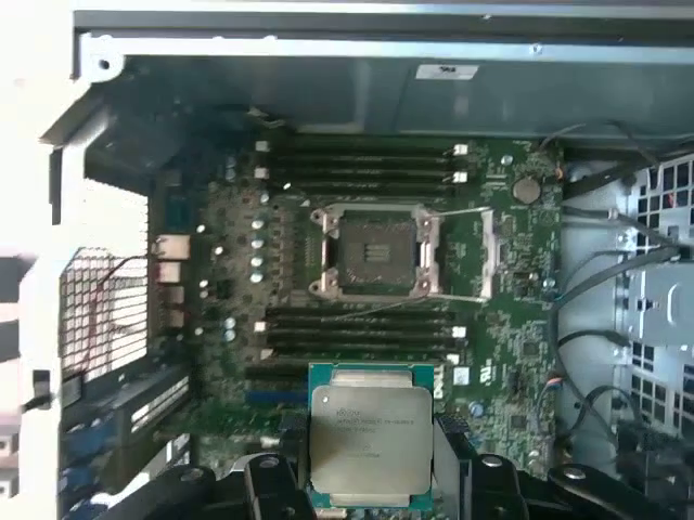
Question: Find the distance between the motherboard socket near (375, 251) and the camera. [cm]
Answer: It's roughly 33 centimeters from the lens.

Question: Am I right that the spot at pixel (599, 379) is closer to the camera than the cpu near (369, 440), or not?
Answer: no

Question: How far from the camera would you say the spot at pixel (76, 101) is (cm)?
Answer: I'd say 19 centimeters.

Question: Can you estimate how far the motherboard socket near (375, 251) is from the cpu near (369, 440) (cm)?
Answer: It's about 20 centimeters.

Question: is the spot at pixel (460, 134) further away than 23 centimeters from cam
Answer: yes

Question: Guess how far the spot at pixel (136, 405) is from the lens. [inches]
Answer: Around 10 inches.

